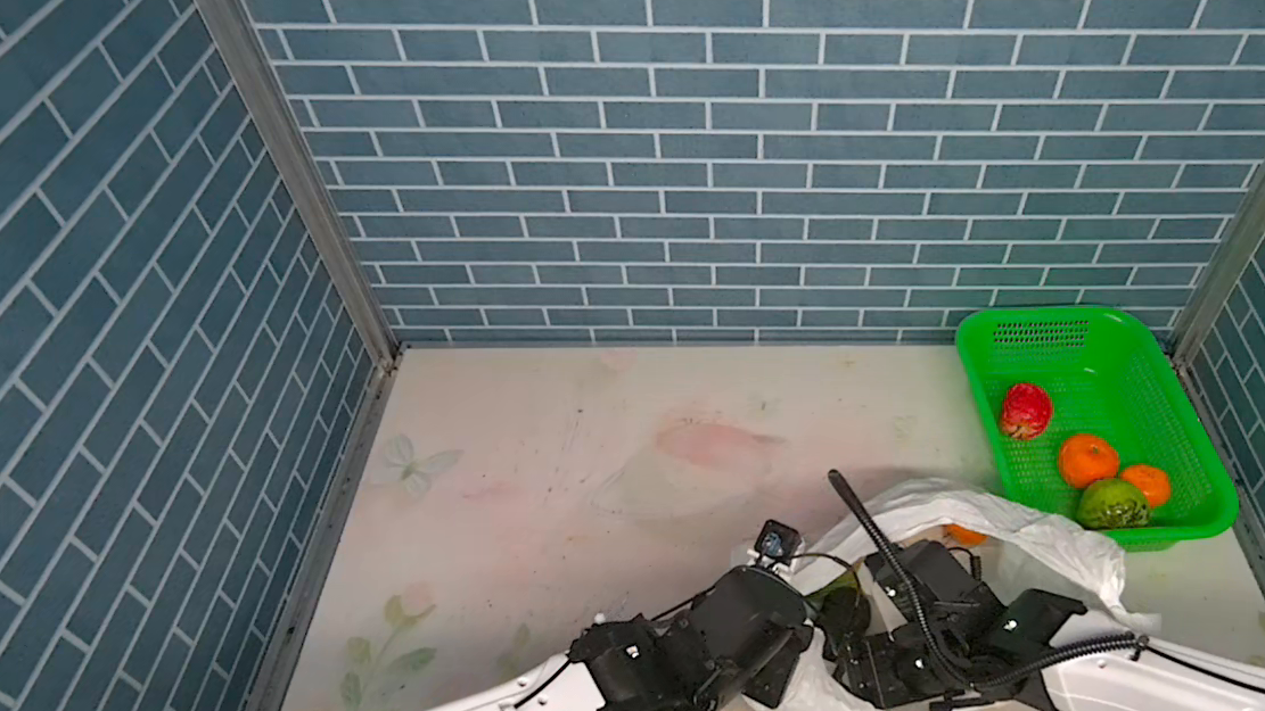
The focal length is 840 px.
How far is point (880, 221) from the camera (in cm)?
111.8
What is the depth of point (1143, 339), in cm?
113.6
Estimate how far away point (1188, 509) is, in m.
1.020
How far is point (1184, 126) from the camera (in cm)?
100.8
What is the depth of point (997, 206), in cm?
109.4
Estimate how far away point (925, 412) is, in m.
1.191
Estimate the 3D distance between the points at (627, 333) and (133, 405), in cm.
63.7
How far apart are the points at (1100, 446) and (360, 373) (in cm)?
103.8
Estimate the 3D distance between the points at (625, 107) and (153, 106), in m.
0.468
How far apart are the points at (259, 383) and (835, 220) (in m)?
0.731
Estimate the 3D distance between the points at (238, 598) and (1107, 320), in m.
1.134
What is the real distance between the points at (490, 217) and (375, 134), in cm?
16.3
